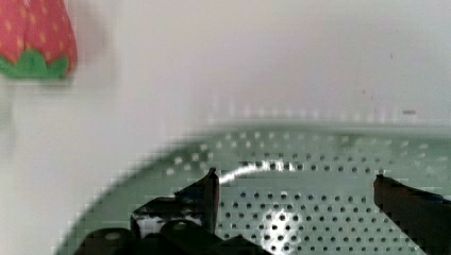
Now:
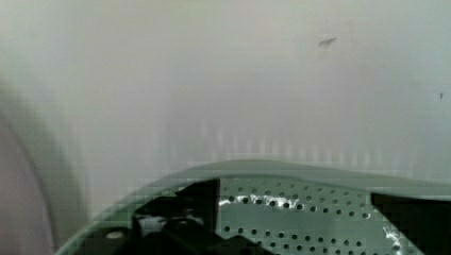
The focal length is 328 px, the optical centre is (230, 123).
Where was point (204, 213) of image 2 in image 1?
on the gripper
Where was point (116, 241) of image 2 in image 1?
on the gripper
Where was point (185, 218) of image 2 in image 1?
on the gripper
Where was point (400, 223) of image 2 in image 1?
on the gripper
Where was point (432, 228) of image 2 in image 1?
on the gripper
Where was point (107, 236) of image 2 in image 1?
on the gripper
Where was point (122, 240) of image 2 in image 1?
on the gripper
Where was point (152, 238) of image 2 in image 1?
on the gripper
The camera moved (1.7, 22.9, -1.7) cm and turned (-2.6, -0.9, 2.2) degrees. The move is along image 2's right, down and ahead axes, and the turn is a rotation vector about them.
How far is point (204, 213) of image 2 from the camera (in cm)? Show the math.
Same point in image 1: it moves with the camera, so can't triangulate
Depth by eye ≈ 11.6 cm
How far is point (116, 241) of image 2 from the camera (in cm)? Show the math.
Same point in image 1: it moves with the camera, so can't triangulate
Depth by eye ≈ 9.3 cm
